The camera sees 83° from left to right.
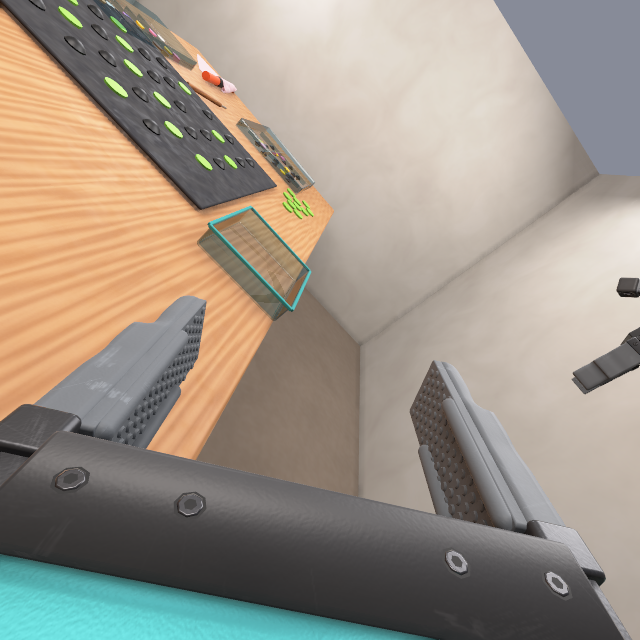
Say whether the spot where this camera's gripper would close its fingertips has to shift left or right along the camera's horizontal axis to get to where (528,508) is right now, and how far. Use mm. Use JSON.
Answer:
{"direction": "right", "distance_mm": 52}

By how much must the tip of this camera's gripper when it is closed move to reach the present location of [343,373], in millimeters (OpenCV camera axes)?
(186, 403, 2685)

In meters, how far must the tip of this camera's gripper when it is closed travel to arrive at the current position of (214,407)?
0.410

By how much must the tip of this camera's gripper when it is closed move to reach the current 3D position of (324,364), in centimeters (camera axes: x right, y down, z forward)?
(3.6, 31.1, 251.7)

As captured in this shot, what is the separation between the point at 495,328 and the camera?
222.9 cm

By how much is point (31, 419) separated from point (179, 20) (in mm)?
3535

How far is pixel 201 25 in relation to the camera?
2650 millimetres

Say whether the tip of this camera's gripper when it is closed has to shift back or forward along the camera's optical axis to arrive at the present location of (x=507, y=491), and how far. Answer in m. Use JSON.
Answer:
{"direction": "back", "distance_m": 0.061}

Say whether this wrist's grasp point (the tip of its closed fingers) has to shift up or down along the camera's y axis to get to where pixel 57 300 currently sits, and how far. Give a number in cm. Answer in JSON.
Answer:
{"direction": "up", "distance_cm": 3.9}

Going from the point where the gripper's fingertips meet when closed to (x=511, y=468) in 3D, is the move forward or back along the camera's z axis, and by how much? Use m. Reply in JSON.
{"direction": "back", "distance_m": 0.054}

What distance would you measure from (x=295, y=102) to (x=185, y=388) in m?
2.886

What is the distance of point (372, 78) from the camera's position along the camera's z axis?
2.668 meters

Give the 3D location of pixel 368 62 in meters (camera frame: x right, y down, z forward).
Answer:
(0.352, -1.869, 2.631)

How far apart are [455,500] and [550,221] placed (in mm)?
3239

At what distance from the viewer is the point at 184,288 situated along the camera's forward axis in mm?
638

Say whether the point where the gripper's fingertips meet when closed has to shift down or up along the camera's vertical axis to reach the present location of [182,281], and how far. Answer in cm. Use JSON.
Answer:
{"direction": "up", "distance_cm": 8.5}

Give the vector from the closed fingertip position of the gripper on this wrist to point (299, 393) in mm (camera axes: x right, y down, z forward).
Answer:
(-119, 420, 1999)

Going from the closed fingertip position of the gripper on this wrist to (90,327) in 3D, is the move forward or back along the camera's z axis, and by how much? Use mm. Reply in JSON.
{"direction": "forward", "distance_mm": 288}

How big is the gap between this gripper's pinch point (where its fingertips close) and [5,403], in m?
0.333

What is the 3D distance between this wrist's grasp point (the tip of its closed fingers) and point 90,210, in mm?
584
